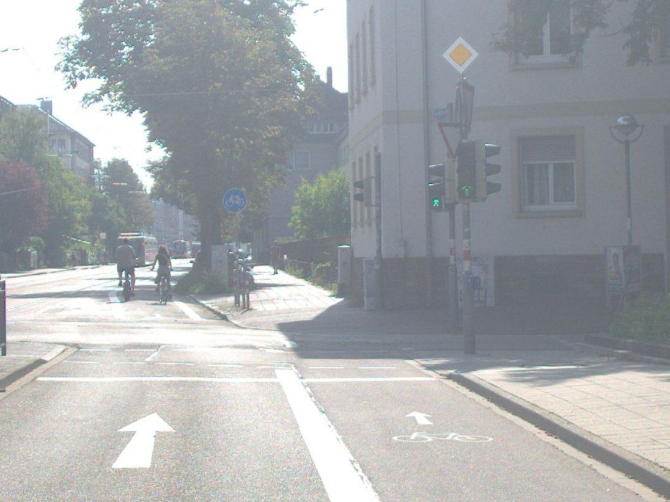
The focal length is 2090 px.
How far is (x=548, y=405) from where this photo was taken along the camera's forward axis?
63.1 feet

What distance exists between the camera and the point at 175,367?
2724 cm

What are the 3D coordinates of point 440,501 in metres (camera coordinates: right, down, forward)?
(0.63, 1.48, 12.45)

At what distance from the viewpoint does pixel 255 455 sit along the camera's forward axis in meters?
15.6

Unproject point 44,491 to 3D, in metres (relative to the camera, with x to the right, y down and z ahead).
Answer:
(-1.83, 1.50, 13.15)

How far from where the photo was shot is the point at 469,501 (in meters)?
12.4

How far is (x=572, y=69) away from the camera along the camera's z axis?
42430mm

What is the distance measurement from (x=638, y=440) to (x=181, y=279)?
140 feet

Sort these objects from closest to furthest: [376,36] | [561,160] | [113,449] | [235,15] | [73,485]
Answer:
[73,485] → [113,449] → [561,160] → [376,36] → [235,15]

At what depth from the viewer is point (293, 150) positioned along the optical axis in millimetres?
79542

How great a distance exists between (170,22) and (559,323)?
4304 cm

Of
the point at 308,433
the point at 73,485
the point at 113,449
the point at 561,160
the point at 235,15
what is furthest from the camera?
the point at 235,15

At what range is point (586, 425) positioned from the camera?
54.9ft

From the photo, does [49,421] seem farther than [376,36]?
No

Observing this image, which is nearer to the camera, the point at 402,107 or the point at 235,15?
the point at 402,107

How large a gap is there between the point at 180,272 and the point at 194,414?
1509 inches

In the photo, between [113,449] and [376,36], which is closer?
[113,449]

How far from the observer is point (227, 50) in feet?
240

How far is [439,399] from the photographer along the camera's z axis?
70.3ft

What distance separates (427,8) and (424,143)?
2789 millimetres

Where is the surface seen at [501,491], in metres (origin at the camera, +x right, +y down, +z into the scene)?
(1.04, 1.50, 13.11)

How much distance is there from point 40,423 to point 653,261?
2274 cm

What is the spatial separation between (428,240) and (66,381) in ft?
65.9
